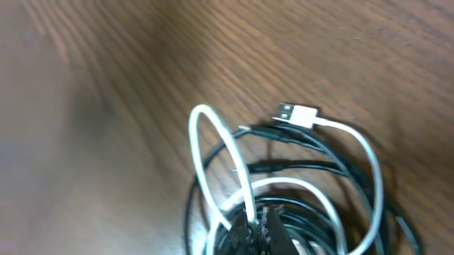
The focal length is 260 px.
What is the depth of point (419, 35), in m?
0.149
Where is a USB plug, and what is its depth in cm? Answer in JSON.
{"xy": [298, 115], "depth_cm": 17.0}
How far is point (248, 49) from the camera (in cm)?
19.1
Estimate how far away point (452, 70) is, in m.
0.142
